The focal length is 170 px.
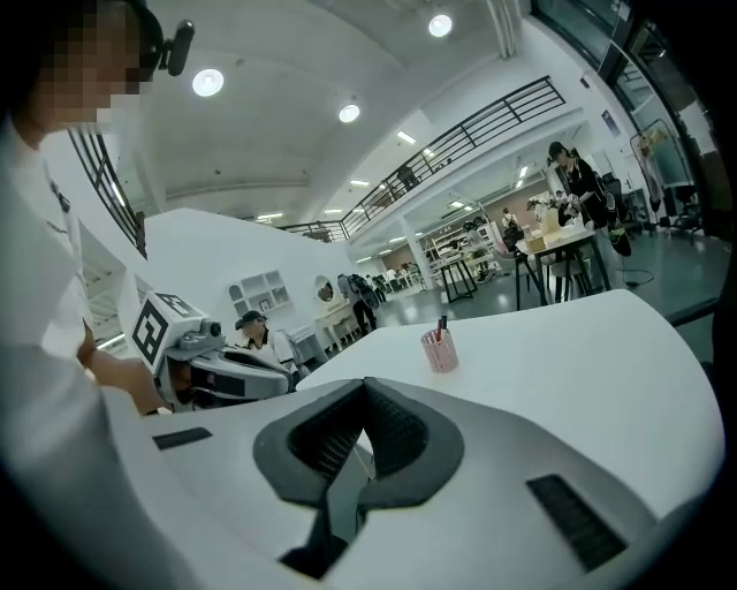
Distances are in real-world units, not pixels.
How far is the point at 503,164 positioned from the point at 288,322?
6.185 meters

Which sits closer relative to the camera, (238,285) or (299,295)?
(238,285)

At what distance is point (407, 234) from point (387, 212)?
0.933m

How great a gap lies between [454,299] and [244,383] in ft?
11.696

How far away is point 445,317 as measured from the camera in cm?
47.4

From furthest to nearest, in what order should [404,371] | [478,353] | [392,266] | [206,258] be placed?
1. [392,266]
2. [206,258]
3. [404,371]
4. [478,353]

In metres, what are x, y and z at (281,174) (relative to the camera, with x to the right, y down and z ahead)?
(-3.059, -4.281, 5.291)

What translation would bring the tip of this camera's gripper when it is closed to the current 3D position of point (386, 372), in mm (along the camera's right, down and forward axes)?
(79, 226, 461)

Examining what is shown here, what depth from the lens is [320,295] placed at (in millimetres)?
3661

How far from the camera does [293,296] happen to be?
3.206m

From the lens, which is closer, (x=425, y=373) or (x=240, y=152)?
(x=425, y=373)

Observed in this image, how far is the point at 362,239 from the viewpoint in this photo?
5.933 m

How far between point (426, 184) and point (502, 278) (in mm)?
2982

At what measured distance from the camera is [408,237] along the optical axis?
496.2cm

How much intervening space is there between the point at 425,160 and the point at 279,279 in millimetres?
4835

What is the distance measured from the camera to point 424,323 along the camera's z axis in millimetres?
2886

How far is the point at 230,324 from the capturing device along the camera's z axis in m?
2.334

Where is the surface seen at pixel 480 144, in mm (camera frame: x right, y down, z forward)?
(2699, -3456, 2901)

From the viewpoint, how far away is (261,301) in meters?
2.806

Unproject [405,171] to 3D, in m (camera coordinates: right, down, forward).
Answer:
(1.194, -3.576, 4.488)

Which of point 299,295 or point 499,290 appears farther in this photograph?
point 299,295

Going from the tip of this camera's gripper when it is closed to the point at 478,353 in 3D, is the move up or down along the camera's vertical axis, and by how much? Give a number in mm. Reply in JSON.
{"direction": "down", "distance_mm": 124}

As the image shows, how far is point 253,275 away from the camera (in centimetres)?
269.6

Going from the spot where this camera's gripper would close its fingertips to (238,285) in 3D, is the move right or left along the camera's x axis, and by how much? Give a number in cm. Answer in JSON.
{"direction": "left", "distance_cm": 208.1}

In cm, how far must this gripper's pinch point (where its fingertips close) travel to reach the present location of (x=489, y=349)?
49.5

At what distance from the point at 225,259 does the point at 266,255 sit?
75.6 centimetres

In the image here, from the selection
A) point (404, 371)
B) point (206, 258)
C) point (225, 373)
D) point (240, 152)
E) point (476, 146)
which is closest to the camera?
point (225, 373)
